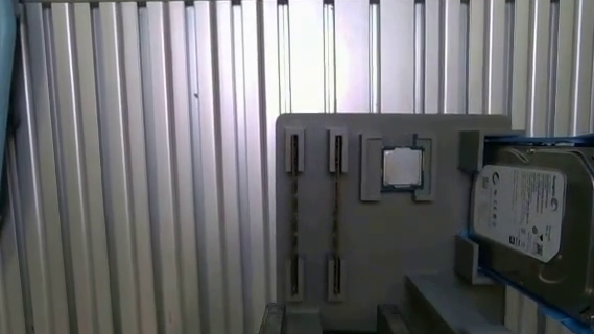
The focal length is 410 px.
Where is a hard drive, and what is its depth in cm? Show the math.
Pixel: (544, 229)
Edge pixels: (547, 304), (554, 145)
Apparent size = √((554 - 547)² + (304 - 145)²) = 159 px
True size ≈ 10.1 cm
Depth = focal length × true size / apparent size = 410 × 10.1 / 159 = 26.0 cm
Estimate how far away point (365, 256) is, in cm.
36.7
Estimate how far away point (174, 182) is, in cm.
36.4
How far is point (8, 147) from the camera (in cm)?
35.7
